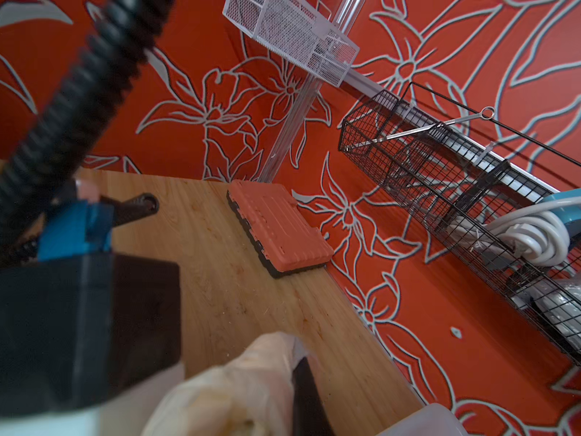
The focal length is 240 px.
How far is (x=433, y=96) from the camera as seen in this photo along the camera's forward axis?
1.644ft

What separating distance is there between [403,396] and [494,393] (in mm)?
161

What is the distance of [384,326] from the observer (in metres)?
0.600

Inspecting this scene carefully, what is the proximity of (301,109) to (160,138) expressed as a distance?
40.0 centimetres

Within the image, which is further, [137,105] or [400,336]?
[400,336]

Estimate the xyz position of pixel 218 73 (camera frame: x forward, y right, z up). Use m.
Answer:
(0.563, -0.171, 0.316)

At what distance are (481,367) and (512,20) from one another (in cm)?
58.7

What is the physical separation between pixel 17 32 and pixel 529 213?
2.452ft

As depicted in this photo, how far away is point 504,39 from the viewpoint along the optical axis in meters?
0.428

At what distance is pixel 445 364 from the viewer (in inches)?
20.46

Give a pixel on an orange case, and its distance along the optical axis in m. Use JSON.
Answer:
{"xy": [280, 230], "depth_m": 0.572}

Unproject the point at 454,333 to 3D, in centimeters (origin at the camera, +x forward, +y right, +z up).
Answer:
(51.0, 33.3, -21.9)

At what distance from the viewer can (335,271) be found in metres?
0.680

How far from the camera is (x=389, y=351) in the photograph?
0.591 meters

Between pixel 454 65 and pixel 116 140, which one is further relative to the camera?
pixel 116 140

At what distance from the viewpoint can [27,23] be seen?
0.364 metres

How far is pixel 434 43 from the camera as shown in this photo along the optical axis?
49.9 centimetres

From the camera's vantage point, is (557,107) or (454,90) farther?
(454,90)
